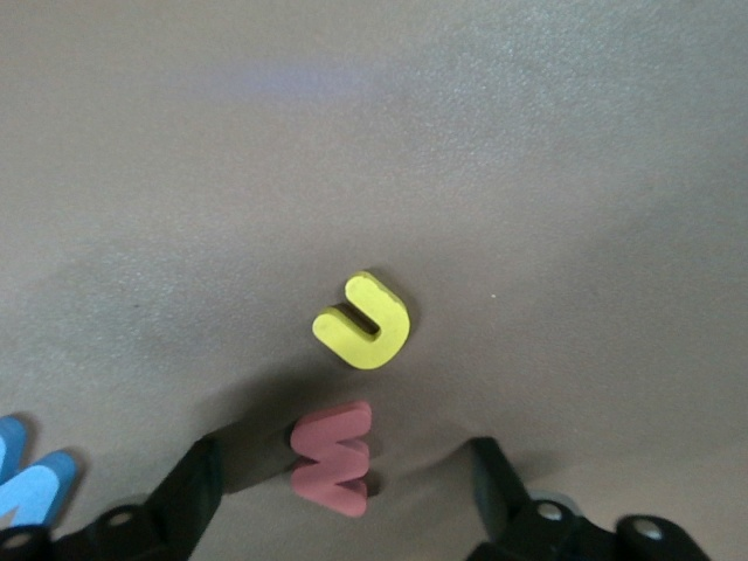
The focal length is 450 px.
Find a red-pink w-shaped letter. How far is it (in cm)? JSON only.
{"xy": [333, 459], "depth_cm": 14.0}
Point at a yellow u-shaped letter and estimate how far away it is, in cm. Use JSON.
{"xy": [390, 331], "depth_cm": 13.0}
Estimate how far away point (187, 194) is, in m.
0.131
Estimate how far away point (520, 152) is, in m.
0.127
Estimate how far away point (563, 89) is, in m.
0.124
